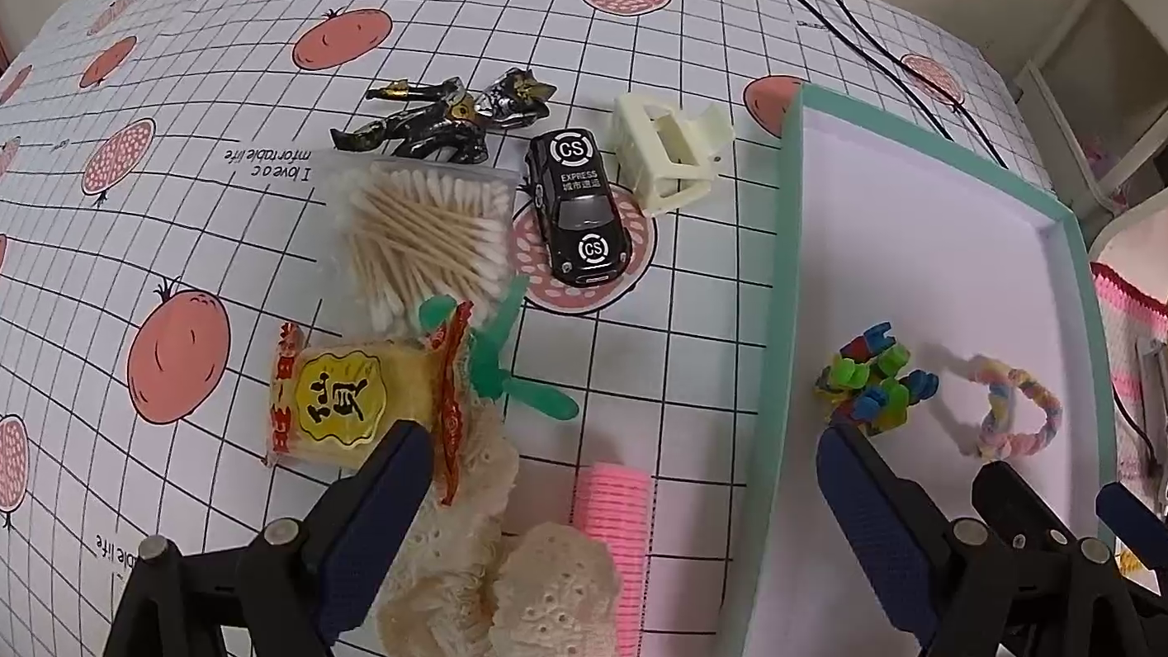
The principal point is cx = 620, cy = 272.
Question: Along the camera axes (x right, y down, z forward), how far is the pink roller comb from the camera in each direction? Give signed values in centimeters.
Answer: (-0.3, 6.5, 14.5)

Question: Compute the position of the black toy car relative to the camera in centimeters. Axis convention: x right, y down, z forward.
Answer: (-1.2, -1.6, 19.3)

